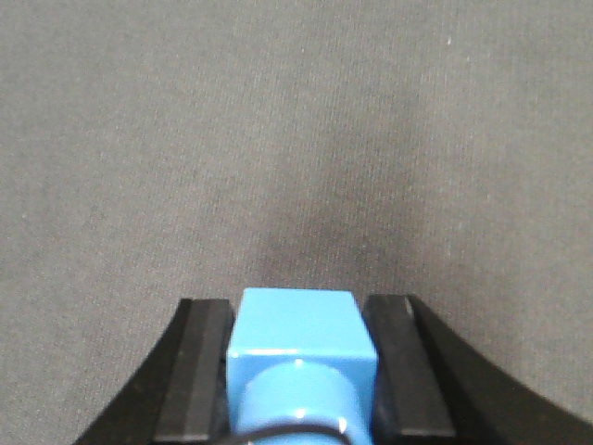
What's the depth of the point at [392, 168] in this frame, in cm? 27.6 centimeters
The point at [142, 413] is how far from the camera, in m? 0.074 meters
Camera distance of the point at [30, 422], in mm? 249 millimeters
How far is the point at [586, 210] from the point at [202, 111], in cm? 23.4 centimeters
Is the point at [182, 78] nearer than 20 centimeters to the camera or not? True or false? false
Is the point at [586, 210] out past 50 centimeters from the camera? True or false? false
